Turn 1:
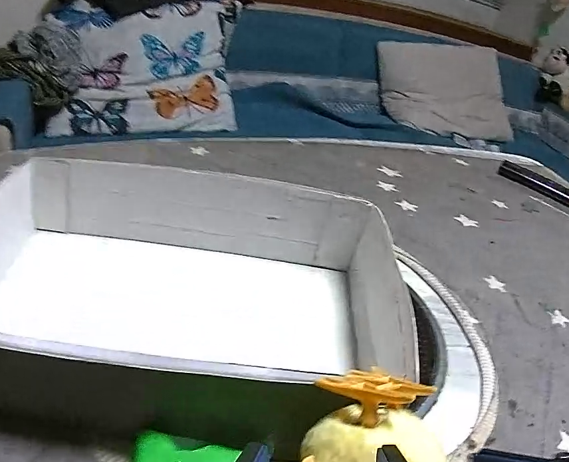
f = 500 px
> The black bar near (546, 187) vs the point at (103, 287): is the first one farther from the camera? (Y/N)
Y
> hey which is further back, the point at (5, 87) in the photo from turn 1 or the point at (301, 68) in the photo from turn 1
point at (301, 68) in the photo from turn 1
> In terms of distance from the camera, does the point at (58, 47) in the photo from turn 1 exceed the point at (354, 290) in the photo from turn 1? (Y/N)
Y
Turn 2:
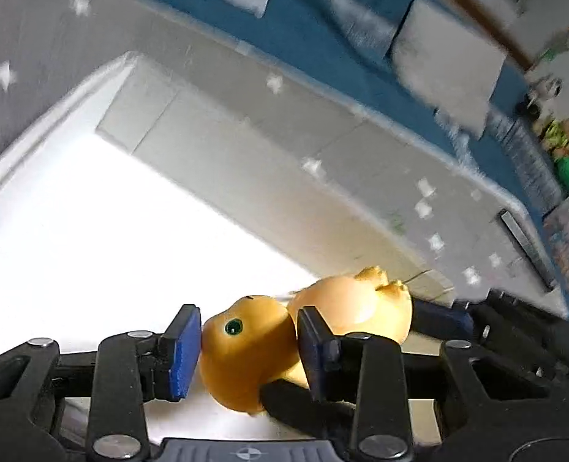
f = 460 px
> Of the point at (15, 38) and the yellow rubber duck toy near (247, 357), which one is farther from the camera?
point at (15, 38)
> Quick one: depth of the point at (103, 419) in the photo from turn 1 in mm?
231
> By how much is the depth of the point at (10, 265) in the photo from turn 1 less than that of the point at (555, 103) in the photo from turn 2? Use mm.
1884
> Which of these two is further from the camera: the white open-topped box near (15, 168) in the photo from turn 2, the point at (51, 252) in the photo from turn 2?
point at (51, 252) in the photo from turn 2
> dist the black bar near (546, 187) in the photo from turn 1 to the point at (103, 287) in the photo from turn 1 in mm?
627
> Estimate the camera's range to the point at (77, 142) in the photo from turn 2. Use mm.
251
